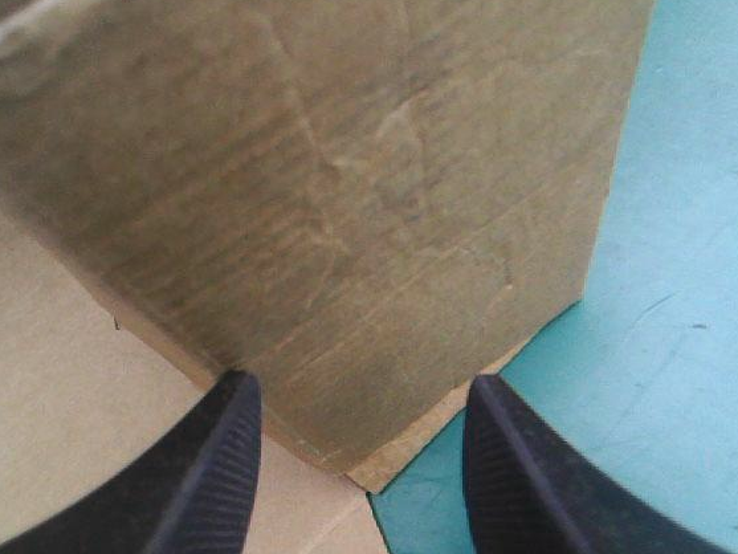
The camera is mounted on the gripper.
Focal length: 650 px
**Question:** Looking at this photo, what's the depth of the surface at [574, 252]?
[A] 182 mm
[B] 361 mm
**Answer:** [A] 182 mm

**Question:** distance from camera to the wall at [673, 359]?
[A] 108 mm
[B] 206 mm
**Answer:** [B] 206 mm

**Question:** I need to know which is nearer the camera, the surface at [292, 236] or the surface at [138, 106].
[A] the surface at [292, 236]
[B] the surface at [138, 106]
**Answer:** [B] the surface at [138, 106]

